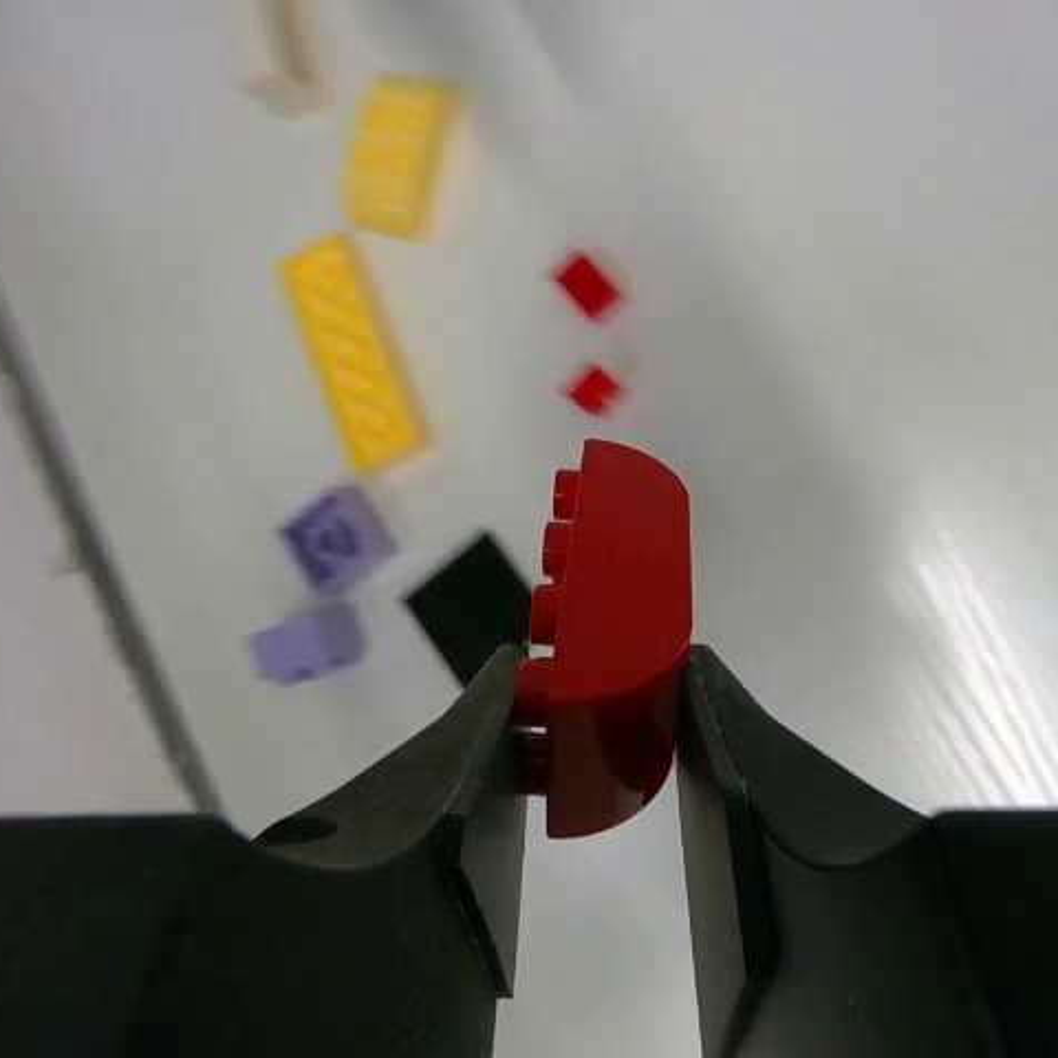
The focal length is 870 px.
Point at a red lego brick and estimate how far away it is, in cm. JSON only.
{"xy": [580, 276], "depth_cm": 32.2}
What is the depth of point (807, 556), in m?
0.312
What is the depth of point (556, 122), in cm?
33.4
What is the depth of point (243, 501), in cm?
37.1
